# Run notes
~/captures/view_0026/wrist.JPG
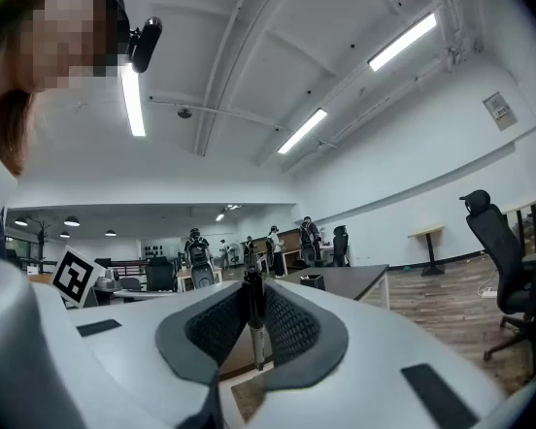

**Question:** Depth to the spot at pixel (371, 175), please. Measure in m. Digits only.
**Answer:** 2.76

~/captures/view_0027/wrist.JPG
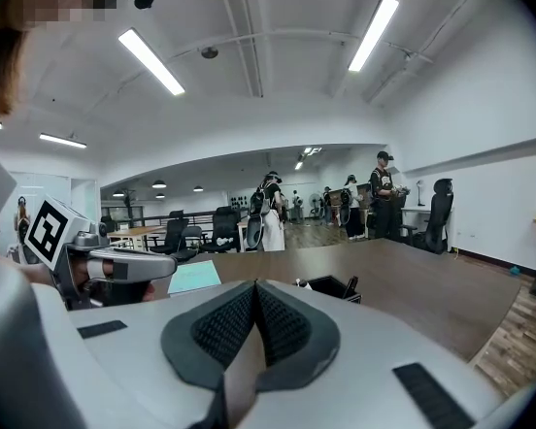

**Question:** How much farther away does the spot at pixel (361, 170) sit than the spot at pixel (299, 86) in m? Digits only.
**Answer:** 1.55

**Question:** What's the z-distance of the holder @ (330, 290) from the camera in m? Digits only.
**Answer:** 0.28

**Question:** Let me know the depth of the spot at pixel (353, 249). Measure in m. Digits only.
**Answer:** 0.75

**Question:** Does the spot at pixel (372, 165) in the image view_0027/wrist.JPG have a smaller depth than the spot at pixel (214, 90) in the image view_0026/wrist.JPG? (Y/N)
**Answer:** N.

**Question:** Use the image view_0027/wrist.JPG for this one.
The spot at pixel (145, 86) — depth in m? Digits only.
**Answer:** 1.69

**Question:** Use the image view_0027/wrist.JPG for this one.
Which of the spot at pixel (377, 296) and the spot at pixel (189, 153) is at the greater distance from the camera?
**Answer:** spot at pixel (189, 153)

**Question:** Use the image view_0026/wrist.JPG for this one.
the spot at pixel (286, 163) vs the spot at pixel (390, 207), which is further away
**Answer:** spot at pixel (286, 163)

